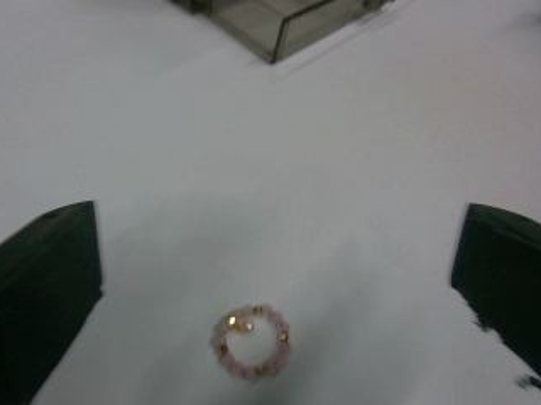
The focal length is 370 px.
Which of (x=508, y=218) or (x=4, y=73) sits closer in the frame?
(x=508, y=218)

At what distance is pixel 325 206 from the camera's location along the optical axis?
0.179 m

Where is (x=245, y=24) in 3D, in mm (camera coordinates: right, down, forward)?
(-16, -114, 234)

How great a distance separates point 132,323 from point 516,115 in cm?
25.8

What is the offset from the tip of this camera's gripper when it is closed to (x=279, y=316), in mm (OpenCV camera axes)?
(3, 37, 30)

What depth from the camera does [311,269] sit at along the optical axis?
0.520 ft

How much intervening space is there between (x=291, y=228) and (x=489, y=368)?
0.309 feet

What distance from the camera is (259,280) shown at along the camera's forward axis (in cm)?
15.1

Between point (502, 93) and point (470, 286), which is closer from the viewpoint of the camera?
point (470, 286)

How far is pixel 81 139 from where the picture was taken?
0.176m

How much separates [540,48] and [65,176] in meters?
0.352

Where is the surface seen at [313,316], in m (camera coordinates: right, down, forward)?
(0.017, 0.045, 0.147)

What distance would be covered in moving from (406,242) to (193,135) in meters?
0.117

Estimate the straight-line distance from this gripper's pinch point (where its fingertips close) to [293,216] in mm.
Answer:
59

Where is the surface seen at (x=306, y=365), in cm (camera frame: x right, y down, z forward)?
(1.3, 6.0, 13.6)

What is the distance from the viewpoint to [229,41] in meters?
0.242

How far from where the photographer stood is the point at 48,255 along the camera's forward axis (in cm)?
6.5

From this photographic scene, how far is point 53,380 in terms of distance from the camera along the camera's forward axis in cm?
11.7

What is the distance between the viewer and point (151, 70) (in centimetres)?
21.4

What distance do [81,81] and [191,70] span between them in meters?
0.063

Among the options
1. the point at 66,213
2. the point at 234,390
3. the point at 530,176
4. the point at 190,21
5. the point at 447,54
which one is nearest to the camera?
the point at 66,213

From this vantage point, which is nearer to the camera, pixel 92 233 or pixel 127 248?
pixel 92 233

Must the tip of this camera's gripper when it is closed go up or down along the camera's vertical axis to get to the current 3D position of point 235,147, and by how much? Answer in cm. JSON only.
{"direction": "up", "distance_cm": 3.6}

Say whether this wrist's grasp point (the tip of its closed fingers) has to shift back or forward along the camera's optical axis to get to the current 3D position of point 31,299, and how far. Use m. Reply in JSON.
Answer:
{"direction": "back", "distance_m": 0.053}

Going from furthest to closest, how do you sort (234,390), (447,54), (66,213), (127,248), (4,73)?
(447,54)
(4,73)
(127,248)
(234,390)
(66,213)

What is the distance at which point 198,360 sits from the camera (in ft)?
0.426
